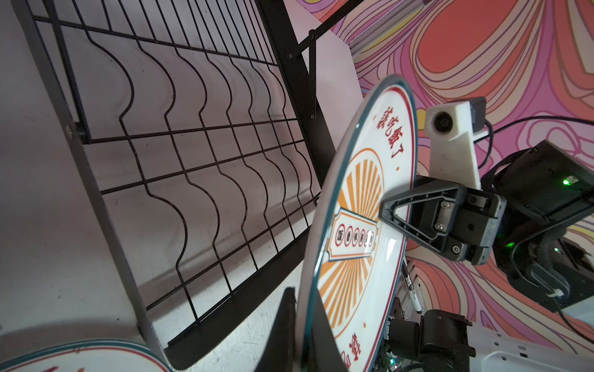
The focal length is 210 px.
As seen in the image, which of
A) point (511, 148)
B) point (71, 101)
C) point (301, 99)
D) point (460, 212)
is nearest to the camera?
point (71, 101)

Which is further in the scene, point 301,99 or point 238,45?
point 301,99

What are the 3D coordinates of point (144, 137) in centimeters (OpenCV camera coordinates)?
(-13.1, -3.6, 17.5)

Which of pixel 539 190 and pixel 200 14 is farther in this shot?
pixel 200 14

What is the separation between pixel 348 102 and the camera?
1.972 feet

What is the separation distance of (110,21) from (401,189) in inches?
11.54

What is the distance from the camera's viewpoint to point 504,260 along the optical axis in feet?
0.80

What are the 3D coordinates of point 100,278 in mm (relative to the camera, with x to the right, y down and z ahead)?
(-153, 69, 160)

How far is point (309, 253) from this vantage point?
2.71 inches

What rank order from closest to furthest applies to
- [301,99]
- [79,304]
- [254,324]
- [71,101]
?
1. [71,101]
2. [79,304]
3. [254,324]
4. [301,99]

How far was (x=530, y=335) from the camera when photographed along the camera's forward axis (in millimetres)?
531

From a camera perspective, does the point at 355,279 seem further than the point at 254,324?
No

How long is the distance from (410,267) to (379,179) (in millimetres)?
630

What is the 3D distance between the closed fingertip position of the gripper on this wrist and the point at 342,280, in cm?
5.6

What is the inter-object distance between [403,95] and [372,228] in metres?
0.10

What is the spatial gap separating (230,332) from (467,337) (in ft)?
1.34

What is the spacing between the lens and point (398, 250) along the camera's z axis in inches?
8.60

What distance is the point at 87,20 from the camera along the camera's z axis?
164mm

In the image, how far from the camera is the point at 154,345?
13.0 cm

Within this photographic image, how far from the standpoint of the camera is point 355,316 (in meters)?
0.17

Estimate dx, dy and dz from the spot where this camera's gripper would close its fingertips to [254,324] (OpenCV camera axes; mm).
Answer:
(-52, 105, 151)

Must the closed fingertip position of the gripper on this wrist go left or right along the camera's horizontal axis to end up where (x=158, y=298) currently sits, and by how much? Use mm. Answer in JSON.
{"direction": "left", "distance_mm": 122}

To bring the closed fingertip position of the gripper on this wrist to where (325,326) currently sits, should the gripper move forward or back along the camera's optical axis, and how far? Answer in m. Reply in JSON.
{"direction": "back", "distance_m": 0.024}

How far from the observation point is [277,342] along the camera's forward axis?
6.4 centimetres

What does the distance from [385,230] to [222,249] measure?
0.17 meters

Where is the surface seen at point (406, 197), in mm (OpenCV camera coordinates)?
(98, 13, 191)

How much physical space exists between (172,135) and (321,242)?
0.18 m
